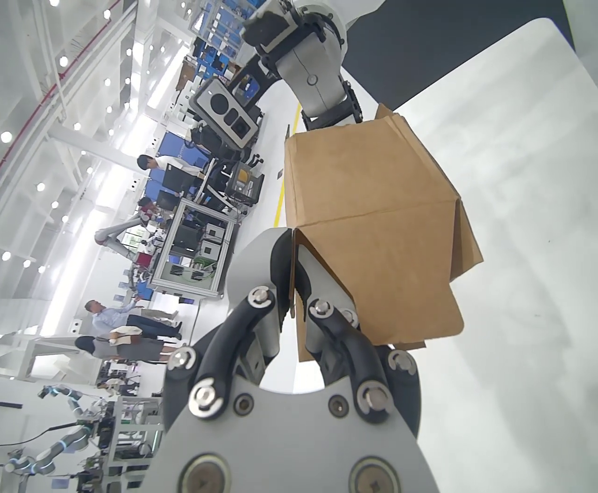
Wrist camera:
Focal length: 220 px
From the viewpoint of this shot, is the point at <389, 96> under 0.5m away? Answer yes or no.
no
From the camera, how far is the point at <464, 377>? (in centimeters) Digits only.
28.7
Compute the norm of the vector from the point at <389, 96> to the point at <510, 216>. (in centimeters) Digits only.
103.9
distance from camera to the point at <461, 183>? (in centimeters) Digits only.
37.0
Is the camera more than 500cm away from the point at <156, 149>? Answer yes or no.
yes
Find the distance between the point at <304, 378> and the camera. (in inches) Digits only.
21.0
